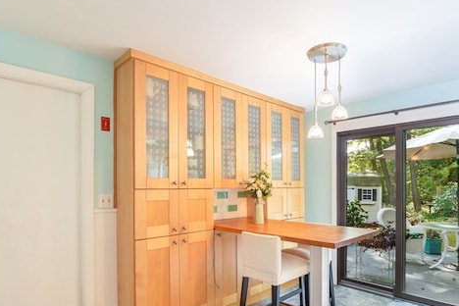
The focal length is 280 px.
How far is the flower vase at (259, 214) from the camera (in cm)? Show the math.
Opposite edges: (259, 201), (259, 224)
Physical size ≈ 24.9 cm
Size in pixels = 224 − 201 = 23 px
Distance = focal length × physical size ÷ size in pixels = 280 × 24.9 ÷ 23 = 303.1 cm
